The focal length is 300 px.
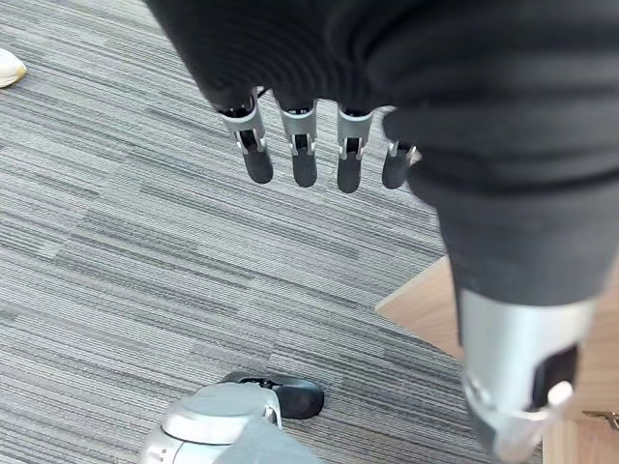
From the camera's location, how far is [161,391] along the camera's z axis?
44.8 centimetres

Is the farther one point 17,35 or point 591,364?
point 17,35

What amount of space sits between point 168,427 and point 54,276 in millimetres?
401

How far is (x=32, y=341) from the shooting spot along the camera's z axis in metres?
0.448

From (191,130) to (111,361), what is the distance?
0.448 metres

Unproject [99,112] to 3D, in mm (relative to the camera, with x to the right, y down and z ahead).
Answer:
(-433, -274, 605)

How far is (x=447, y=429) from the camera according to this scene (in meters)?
0.490

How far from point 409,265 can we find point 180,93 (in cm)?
60.5

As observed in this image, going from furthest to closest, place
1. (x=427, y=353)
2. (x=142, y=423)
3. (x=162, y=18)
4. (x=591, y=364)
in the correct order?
(x=427, y=353), (x=142, y=423), (x=591, y=364), (x=162, y=18)

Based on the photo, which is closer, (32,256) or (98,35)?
(32,256)

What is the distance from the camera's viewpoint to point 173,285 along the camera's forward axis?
506 millimetres

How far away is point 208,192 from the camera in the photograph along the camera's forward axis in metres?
0.580

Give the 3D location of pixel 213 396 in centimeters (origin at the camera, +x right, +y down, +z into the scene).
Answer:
(-9.6, 13.8, 28.4)

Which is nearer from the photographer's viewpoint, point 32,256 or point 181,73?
point 32,256

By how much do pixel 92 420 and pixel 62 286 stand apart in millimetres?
209

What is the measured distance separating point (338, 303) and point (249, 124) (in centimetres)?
43.7

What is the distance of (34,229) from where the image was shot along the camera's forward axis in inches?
19.83

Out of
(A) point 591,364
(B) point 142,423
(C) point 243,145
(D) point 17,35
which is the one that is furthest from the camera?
(D) point 17,35

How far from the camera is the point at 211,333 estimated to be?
488mm

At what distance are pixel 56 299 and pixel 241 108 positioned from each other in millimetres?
538

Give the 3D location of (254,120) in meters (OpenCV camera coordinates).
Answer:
(-0.026, -0.056, 0.130)

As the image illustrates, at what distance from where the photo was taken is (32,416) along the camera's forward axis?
417 mm

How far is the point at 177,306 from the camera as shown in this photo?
19.49 inches
